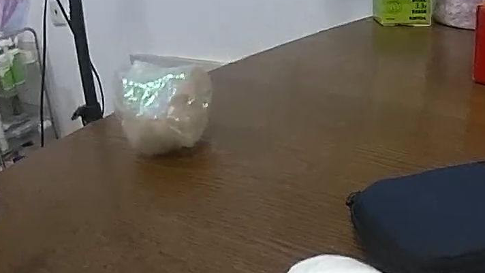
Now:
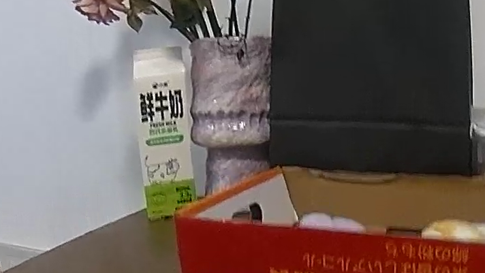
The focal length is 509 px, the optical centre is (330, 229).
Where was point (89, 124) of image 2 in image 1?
out of view
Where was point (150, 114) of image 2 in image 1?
out of view
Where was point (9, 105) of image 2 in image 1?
out of view
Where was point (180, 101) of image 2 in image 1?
out of view
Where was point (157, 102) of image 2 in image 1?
out of view
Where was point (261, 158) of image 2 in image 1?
out of view
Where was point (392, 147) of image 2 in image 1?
out of view
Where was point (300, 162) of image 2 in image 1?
out of view
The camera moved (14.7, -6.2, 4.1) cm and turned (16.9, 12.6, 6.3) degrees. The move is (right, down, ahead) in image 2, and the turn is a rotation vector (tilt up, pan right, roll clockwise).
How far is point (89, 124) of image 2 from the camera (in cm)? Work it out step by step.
Same point in image 1: out of view, so can't triangulate
Depth ~ 87.5 cm
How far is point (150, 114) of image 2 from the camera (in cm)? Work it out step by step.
Same point in image 1: out of view, so can't triangulate
Depth ~ 63.1 cm
